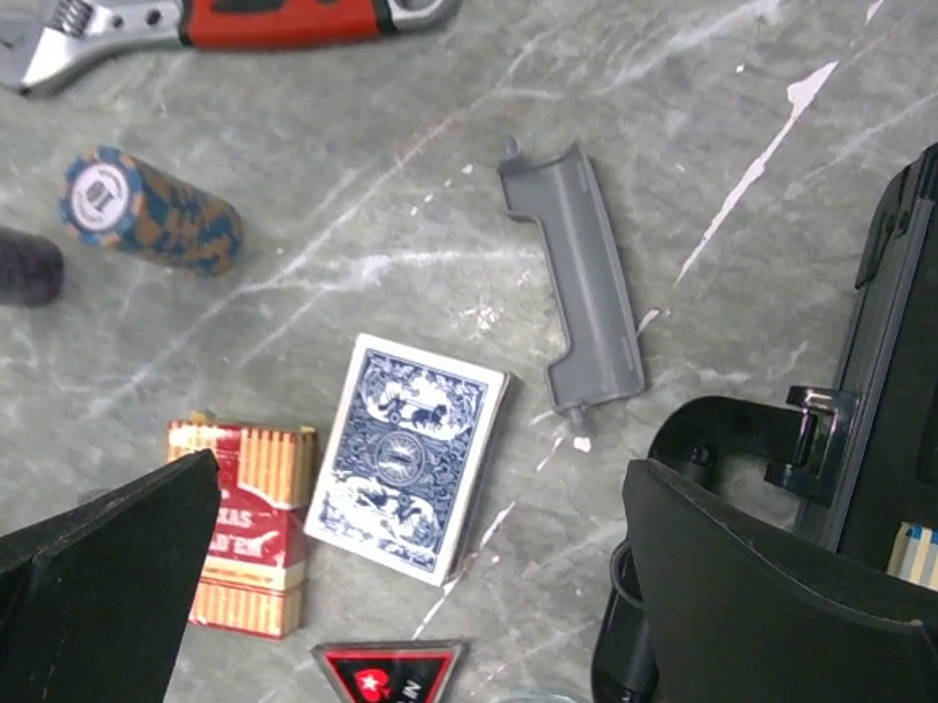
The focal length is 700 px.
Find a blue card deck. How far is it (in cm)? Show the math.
Position in the image: (419, 399)
Edges: (374, 560), (434, 356)
Apparent span = √((434 − 374)² + (560 − 356)²) = 213 px
Actual span ≈ 8.8 cm
Distance = focal length × actual span ÷ apparent span = 700 × 8.8 ÷ 213 = 28.9 cm
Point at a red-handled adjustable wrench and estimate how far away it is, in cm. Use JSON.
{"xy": [41, 47], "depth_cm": 35.5}
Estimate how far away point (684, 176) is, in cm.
28.1
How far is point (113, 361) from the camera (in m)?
0.352
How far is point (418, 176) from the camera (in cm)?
31.1
